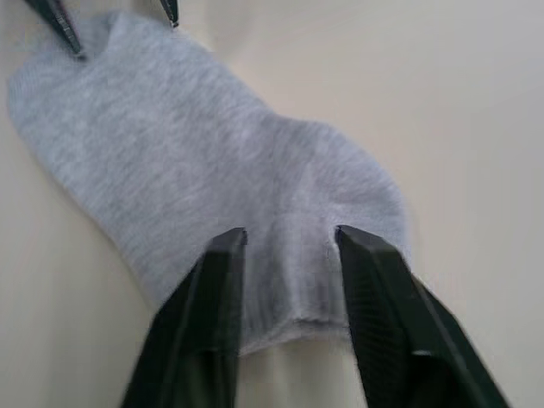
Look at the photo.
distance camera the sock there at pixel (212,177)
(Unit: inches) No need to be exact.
Roughly 5 inches
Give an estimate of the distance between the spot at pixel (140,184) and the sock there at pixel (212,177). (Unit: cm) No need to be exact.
Roughly 3 centimeters
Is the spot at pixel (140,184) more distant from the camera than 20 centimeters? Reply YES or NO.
NO
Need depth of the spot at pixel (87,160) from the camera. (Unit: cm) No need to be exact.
Roughly 14 centimeters
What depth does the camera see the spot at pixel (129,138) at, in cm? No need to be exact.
Roughly 14 centimeters
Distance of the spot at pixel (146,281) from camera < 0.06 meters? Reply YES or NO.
NO
